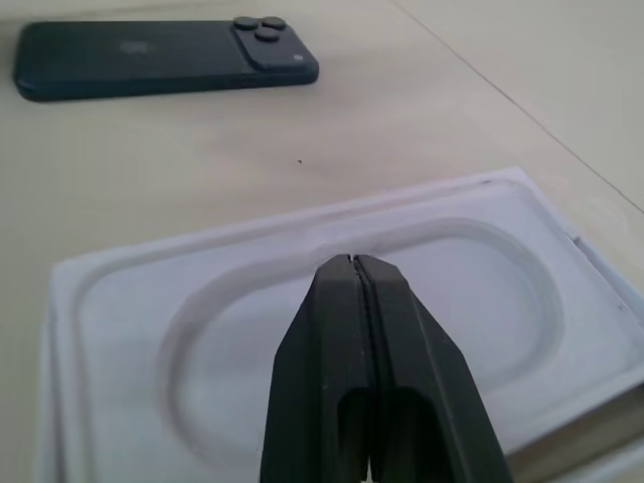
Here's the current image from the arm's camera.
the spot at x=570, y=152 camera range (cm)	23.1
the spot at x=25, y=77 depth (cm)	19.6
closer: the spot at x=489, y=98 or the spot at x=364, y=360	spot at x=364, y=360
